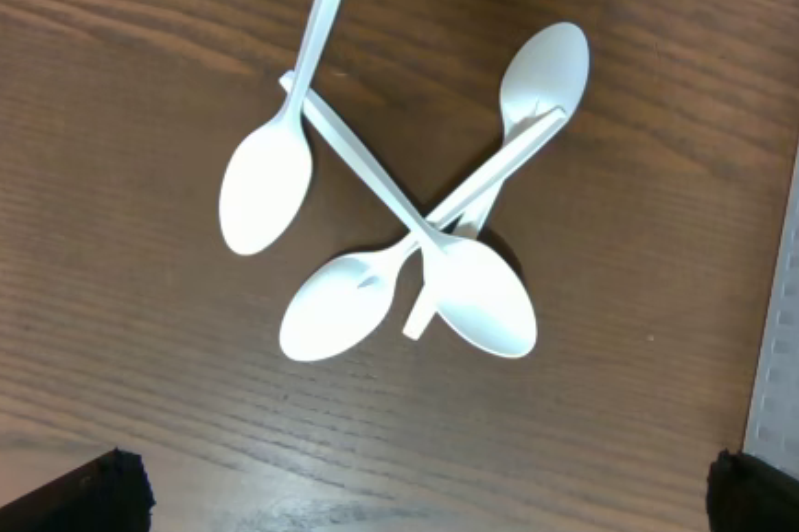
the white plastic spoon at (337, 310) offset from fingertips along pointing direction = 16.6 centimeters.
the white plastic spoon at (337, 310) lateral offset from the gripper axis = 3.7 centimeters to the left.
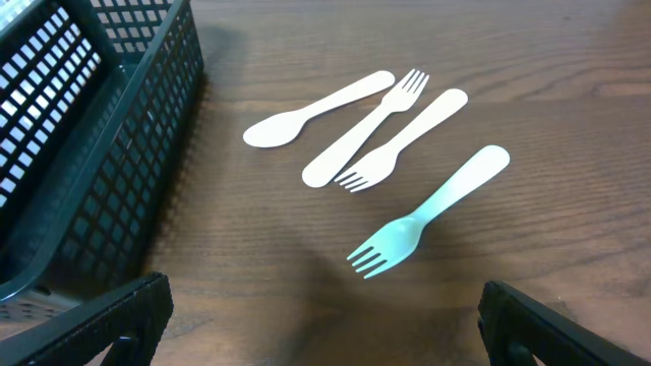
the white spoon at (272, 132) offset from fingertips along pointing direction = 21.1 centimeters.
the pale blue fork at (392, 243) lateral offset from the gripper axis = 4.7 centimeters to the right.
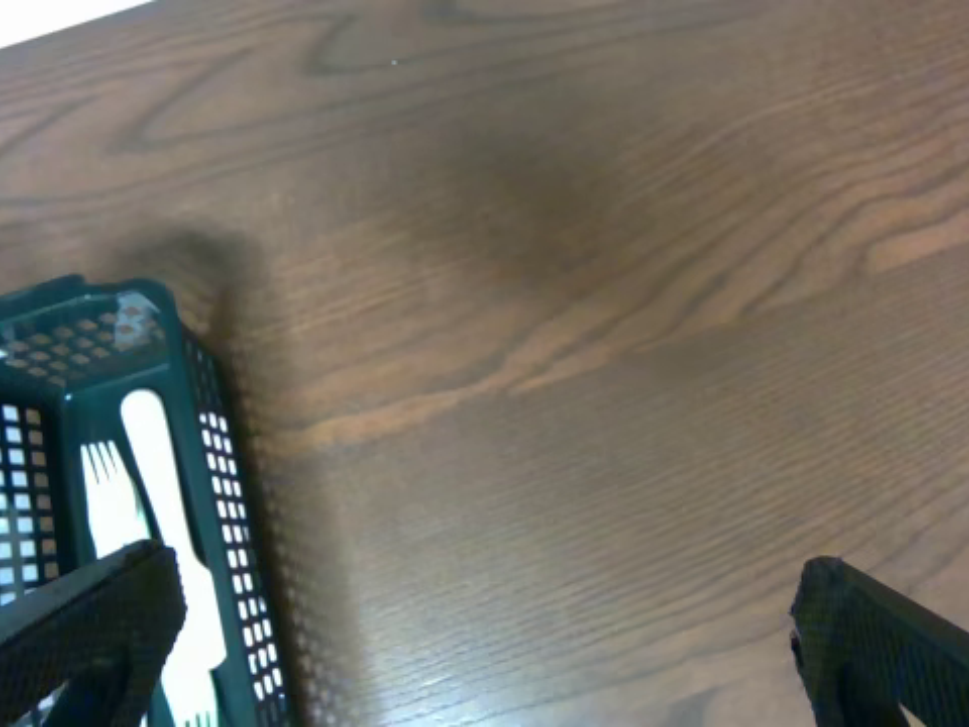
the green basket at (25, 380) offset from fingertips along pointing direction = 24.4 centimeters.
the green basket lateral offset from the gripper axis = 25.1 centimeters to the left.
